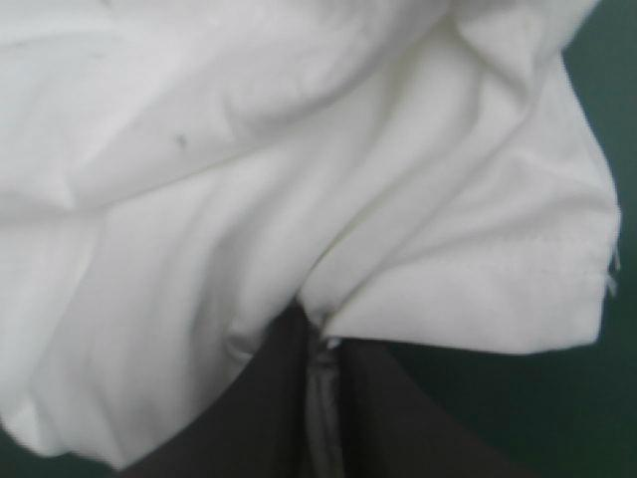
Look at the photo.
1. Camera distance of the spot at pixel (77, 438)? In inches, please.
Roughly 5.7 inches.
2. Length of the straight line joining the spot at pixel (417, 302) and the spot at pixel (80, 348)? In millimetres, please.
Roughly 95 millimetres.
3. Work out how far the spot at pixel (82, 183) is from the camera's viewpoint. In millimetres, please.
Roughly 125 millimetres.
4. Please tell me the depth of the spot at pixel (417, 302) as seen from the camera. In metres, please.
Roughly 0.110 metres.
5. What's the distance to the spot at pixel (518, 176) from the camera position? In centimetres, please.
Roughly 10.8 centimetres.
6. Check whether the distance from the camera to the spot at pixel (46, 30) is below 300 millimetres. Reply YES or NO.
YES.
